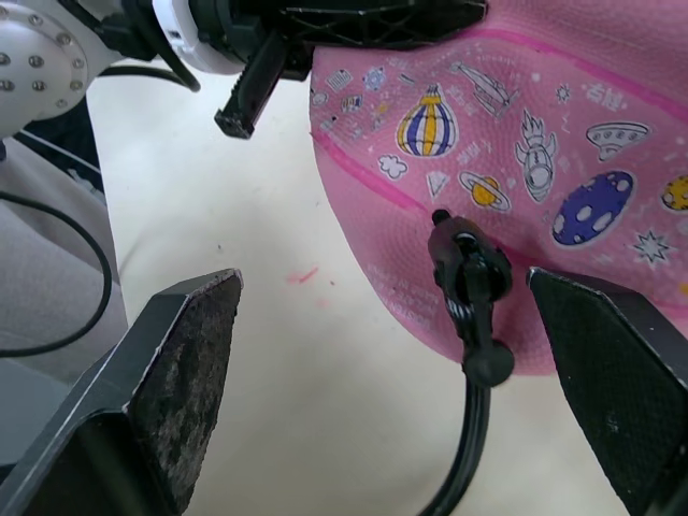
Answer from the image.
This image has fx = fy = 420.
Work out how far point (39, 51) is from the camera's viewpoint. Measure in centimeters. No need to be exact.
roughly 18 centimeters
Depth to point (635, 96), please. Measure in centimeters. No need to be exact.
roughly 11 centimeters
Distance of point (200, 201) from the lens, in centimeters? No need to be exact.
roughly 36 centimeters
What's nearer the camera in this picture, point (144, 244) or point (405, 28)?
point (405, 28)
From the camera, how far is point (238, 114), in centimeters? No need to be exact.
roughly 16 centimeters
